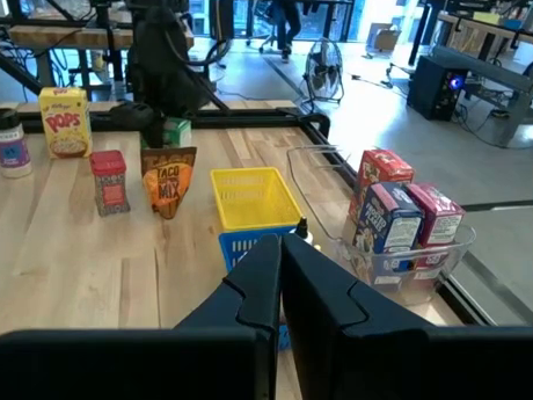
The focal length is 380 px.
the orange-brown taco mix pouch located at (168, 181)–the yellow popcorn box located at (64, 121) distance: 0.265 m
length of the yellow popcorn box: 0.124 m
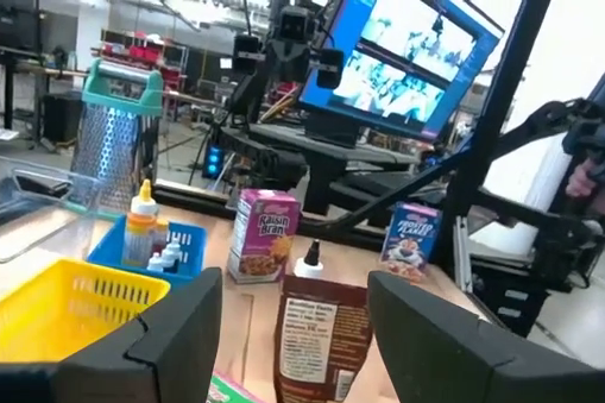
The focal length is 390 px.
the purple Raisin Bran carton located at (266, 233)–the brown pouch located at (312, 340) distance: 0.248 m
